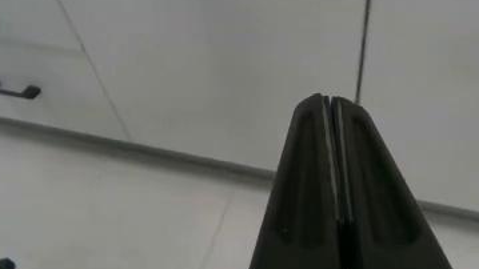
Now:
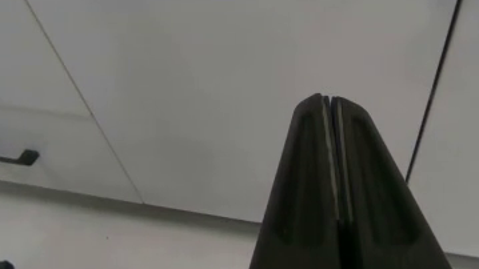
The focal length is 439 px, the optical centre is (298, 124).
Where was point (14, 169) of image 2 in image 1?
[18, 104]
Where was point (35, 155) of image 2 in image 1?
[37, 90]
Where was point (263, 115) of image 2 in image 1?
[227, 50]
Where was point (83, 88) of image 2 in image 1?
[75, 22]
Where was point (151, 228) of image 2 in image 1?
[139, 169]
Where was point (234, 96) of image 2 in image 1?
[201, 31]
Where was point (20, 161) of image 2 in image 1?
[24, 95]
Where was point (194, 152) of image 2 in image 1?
[171, 88]
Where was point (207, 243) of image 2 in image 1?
[188, 184]
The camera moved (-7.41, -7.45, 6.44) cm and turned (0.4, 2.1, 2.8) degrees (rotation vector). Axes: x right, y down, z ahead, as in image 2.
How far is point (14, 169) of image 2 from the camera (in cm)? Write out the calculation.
Same point in image 1: (18, 104)
Lens distortion: small
Without the rotation = (18, 104) rotated by (-0.4, -2.1, -2.8) degrees = (-6, 121)
Parallax in y = 121 - 169 = -48 px
Pixels from centre = 121 - 124 = -3 px
Depth = (focal length × move down - pixels from centre × move ahead) / parallax = (439 × (-7.45) - (-3) × 6.44) / (-48) = (-3270.55 - (-19.32)) / (-48) = -3251.23 / (-48) = 67.7 cm
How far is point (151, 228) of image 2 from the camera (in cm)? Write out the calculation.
Same point in image 1: (139, 169)
Lens distortion: small
Without the rotation = (139, 169) rotated by (-0.4, -2.1, -2.8) degrees = (123, 181)
Parallax in y = 181 - 228 = -47 px
Pixels from centre = 181 - 124 = 57 px
Depth = (focal length × move down - pixels from centre × move ahead) / parallax = (439 × (-7.45) - 57 × 6.44) / (-47) = (-3270.55 - 367.08) / (-47) = -3637.63 / (-47) = 77.4 cm
